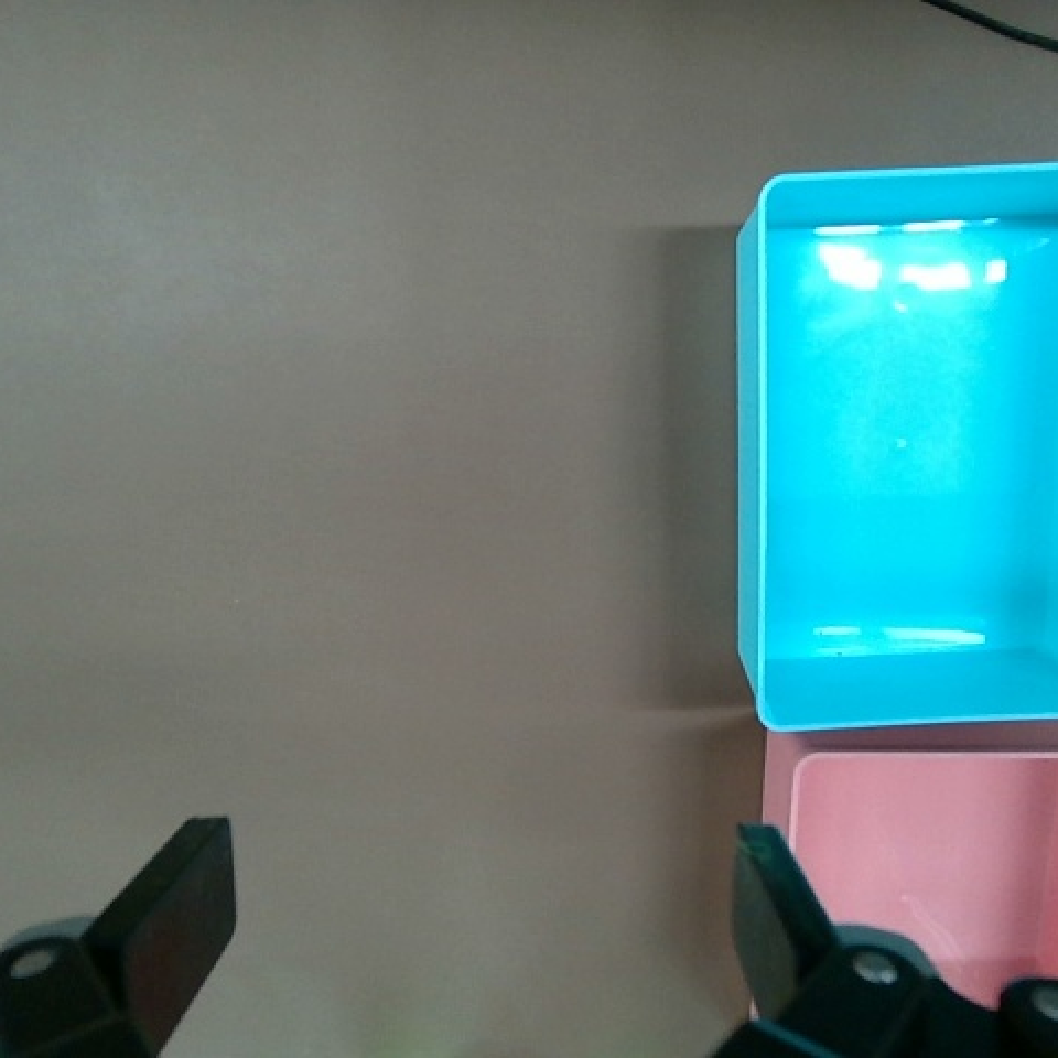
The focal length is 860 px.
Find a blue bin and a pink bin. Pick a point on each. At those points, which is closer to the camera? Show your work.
Blue bin: pixel (966, 336), depth ≈ 56.5 cm
Pink bin: pixel (995, 843), depth ≈ 63.1 cm
Comparison: 56.5 < 63.1
Closer to the camera: blue bin
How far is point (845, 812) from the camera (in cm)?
62.7
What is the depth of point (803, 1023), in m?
0.094
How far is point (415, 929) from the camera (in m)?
0.648
